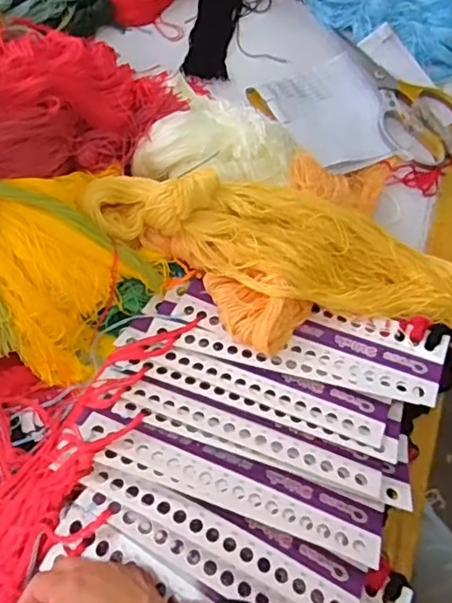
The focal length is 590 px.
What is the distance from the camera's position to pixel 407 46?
2.347ft

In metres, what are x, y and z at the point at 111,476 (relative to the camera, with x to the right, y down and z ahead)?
(-0.088, 0.134, 0.450)

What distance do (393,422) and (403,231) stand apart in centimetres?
23.0

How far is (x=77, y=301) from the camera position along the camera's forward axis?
535 millimetres

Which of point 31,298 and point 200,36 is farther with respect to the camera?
point 200,36

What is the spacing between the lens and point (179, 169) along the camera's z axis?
0.58 meters

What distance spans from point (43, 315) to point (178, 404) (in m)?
0.15

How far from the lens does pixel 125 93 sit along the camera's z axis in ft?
1.97

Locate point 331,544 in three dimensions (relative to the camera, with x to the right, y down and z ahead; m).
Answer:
(0.076, 0.176, 0.441)

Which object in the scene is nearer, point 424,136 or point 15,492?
point 15,492

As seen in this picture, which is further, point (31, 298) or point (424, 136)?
point (424, 136)

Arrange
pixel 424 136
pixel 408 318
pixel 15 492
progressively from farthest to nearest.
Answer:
pixel 424 136
pixel 408 318
pixel 15 492

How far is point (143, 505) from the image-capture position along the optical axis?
439 millimetres

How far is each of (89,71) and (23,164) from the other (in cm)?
14.6

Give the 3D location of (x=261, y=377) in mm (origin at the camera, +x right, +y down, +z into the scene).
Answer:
(31, 66, 521)

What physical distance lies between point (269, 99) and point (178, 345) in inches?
11.94

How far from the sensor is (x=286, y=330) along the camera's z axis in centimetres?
54.5

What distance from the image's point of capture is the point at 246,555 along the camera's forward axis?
1.390 feet

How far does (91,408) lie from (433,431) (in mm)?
314

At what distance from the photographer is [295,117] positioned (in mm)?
655

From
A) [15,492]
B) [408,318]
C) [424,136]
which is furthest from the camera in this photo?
[424,136]

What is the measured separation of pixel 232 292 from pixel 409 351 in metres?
0.17

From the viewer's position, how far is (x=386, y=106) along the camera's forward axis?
27.21 inches
